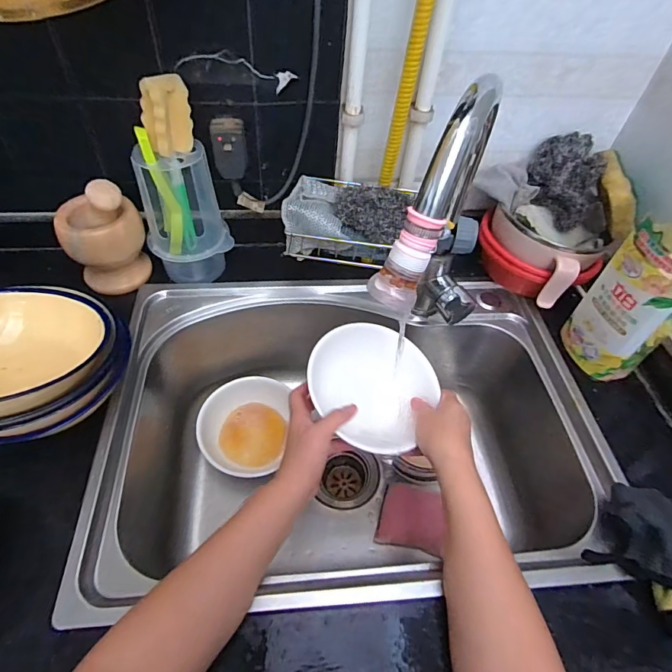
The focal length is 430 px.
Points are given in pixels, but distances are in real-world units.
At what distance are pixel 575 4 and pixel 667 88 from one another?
0.165 metres

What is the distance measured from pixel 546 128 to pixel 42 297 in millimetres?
687

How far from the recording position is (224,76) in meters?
0.520

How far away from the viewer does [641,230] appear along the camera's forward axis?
471 millimetres

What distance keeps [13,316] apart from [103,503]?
21.6 centimetres

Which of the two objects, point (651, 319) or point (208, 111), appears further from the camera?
point (208, 111)

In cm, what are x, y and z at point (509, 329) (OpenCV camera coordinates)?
(24.8, -0.9, 62.1)

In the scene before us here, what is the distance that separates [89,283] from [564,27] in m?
0.706

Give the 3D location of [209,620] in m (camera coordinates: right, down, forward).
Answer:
(-0.100, 0.224, 0.335)

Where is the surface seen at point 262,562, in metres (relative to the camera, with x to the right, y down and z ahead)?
(-0.066, 0.201, 0.379)

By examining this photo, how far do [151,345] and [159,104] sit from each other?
29.0cm

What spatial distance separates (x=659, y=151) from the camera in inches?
22.54

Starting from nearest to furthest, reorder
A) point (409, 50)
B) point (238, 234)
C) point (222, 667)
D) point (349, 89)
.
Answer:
point (222, 667)
point (409, 50)
point (349, 89)
point (238, 234)

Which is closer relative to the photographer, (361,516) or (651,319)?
(651,319)

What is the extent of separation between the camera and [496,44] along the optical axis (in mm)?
530

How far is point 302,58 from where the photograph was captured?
51.3cm

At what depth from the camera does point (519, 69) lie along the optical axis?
0.558 meters

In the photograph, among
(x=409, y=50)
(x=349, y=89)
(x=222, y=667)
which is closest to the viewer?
(x=222, y=667)

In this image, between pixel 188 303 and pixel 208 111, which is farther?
pixel 188 303

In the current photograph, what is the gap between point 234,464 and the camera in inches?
25.48

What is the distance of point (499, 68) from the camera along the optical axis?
1.813ft

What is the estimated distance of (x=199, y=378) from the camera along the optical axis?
65.4cm

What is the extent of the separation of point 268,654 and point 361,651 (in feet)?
0.268
